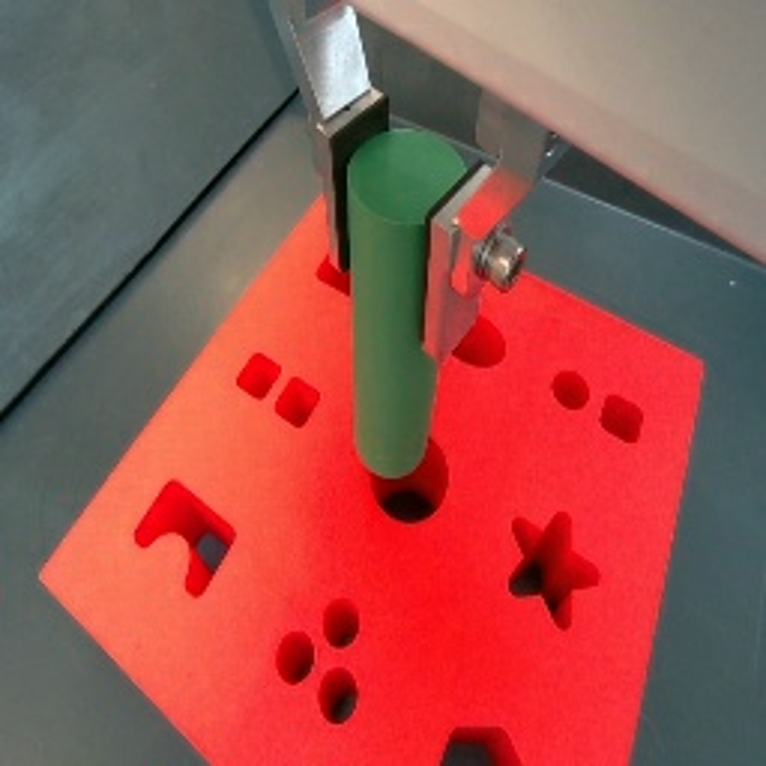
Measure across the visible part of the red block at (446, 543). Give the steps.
Physical span ~ 23.4 cm
Edge pixels: (135, 442), (656, 611)
Apparent span = sqrt((656 - 135)**2 + (611 - 442)**2) = 548 px
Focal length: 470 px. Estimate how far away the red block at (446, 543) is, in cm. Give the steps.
Depth = focal length * physical span / apparent span = 470 * 23.4 / 548 = 20.1 cm
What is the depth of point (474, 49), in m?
0.077
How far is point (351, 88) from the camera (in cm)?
12.5
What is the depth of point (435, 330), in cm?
12.9
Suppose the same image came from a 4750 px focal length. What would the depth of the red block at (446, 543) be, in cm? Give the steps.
Depth = focal length * physical span / apparent span = 4750 * 23.4 / 548 = 202.8 cm
